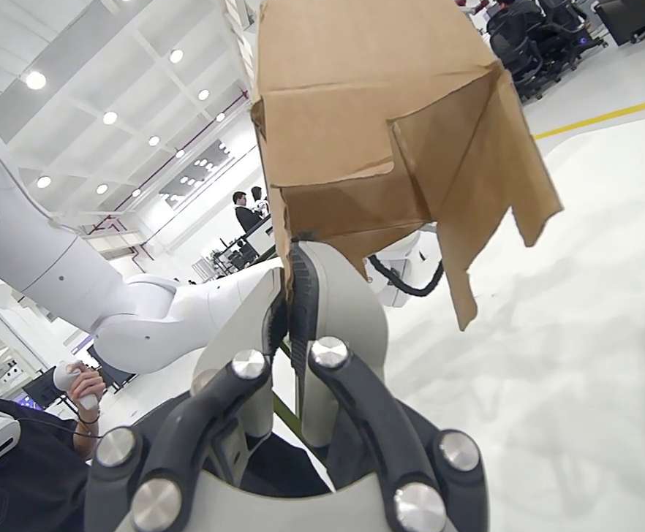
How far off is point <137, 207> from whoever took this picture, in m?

It's 6.123 meters away.

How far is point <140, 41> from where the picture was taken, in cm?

I'd estimate 426.1 centimeters.

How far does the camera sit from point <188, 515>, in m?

About 0.055 meters.

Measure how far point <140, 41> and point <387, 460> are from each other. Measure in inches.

Just about 221.8 inches.

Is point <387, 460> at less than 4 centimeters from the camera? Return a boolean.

false

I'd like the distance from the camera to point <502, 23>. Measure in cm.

I'd say 362.3 centimeters.

